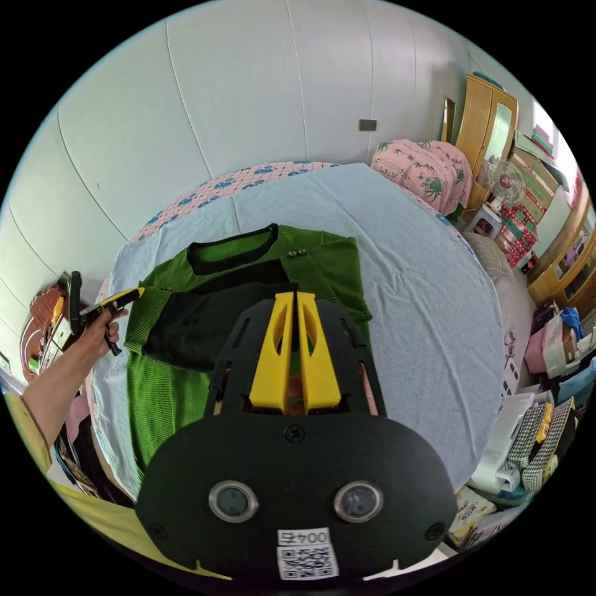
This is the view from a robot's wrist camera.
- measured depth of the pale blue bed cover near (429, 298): 32.3 centimetres.
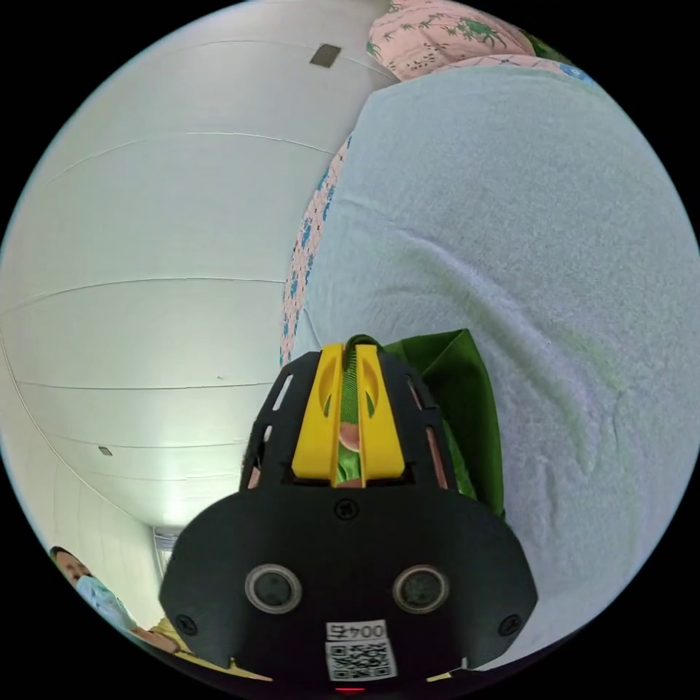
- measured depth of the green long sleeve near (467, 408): 16.3 centimetres.
